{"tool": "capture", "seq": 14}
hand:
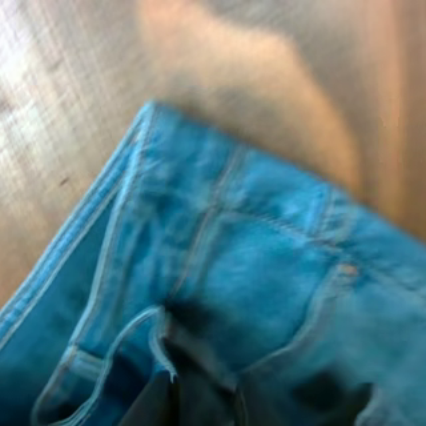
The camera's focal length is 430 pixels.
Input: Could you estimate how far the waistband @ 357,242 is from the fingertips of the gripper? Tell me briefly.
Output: About 12.1 centimeters from the waistband @ 357,242.
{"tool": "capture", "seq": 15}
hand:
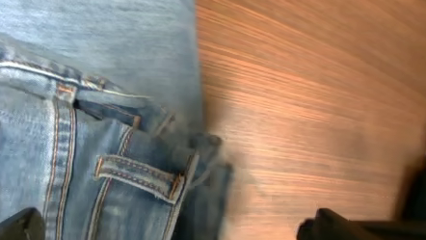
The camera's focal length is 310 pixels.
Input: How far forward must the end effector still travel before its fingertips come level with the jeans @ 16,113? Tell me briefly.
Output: Estimated 9.5 centimeters.
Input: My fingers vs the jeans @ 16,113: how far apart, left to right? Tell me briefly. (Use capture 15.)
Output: About 9.6 centimeters to the left, I think.
